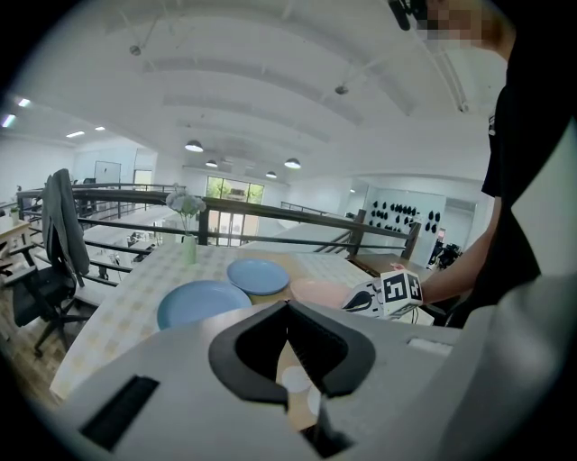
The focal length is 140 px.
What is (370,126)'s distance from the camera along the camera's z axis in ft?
8.574

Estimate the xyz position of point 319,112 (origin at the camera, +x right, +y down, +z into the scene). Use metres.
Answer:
(0.780, -2.959, 2.679)

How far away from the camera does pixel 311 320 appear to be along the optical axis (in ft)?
0.245

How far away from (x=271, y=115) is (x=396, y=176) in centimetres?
343.1

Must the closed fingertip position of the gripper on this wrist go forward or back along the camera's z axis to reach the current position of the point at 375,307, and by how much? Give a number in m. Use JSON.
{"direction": "forward", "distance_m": 0.151}

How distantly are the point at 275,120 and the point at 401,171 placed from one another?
3.401 meters

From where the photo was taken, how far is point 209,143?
13.432 ft

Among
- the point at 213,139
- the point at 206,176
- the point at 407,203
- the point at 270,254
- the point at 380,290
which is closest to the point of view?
the point at 380,290

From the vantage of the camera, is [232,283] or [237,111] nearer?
[232,283]

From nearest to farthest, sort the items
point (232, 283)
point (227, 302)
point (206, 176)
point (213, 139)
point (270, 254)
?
point (227, 302) → point (232, 283) → point (270, 254) → point (213, 139) → point (206, 176)

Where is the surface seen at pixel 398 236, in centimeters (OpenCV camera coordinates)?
(158.0, 5.2, 163.2)

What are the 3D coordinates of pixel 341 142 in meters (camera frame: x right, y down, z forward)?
(1.597, -2.708, 3.506)

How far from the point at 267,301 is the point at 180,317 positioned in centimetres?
26.1

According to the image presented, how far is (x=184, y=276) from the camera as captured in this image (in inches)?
16.66

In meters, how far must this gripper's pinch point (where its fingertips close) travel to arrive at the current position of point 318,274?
0.609

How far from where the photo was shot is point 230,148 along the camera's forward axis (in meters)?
4.459

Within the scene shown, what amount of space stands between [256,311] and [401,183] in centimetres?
458.7

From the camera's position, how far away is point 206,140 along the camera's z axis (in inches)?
151.93

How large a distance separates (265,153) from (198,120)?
2618 millimetres

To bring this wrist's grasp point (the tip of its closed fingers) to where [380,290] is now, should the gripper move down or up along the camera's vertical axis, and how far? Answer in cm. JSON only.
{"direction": "down", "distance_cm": 7.4}

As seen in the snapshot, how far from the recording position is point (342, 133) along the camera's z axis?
10.770 ft

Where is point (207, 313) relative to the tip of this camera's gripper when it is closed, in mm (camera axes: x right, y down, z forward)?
(-225, 167, 197)

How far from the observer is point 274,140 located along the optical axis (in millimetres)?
4030

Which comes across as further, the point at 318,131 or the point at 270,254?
the point at 318,131

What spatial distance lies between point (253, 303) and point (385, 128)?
4077 mm

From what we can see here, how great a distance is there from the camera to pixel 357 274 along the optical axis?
752mm

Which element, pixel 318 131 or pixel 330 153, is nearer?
pixel 318 131
